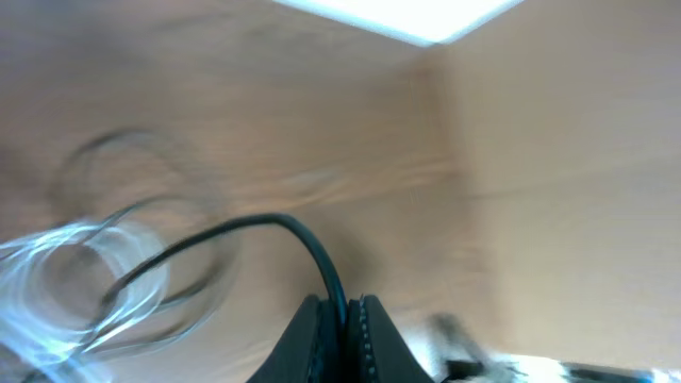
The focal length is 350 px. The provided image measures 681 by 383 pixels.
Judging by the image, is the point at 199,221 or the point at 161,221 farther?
the point at 199,221

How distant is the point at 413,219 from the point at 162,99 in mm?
492

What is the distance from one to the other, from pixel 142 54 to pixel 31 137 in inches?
5.85

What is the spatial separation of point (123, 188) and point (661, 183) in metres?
0.844

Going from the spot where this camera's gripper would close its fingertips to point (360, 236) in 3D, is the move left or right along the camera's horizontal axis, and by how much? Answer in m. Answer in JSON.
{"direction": "right", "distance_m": 0.030}

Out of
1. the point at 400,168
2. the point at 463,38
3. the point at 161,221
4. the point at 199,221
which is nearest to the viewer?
the point at 161,221

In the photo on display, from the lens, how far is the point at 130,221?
359 mm

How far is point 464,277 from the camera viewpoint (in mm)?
795

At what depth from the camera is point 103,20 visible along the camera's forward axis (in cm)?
37.9

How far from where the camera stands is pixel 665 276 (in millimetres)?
628

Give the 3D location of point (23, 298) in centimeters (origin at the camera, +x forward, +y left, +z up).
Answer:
(29.2, 27.3, -9.1)

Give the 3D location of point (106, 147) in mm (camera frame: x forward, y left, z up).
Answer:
(357, 246, 47)

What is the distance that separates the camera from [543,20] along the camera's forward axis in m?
0.713

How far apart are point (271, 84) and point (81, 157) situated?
0.892ft

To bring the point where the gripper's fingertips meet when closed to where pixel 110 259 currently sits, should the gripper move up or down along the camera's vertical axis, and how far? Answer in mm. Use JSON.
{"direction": "down", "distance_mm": 33}

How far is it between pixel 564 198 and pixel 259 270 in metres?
0.650

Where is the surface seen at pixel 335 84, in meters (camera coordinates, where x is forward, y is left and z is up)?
(0.623, 0.013, 0.194)

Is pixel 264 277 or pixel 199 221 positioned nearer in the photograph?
pixel 199 221

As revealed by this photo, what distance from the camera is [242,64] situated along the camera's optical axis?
494 millimetres

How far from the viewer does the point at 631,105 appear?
630 mm

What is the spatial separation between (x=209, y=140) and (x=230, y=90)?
3.28 inches

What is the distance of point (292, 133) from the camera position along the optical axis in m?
0.532

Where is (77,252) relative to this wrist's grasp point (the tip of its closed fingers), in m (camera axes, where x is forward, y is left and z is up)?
(0.227, 0.250, -0.023)

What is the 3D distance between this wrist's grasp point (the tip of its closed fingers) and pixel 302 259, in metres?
0.413

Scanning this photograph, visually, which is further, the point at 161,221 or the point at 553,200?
the point at 553,200

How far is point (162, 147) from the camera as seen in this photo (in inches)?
15.59

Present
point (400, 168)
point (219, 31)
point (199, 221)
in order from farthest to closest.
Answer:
point (400, 168)
point (219, 31)
point (199, 221)
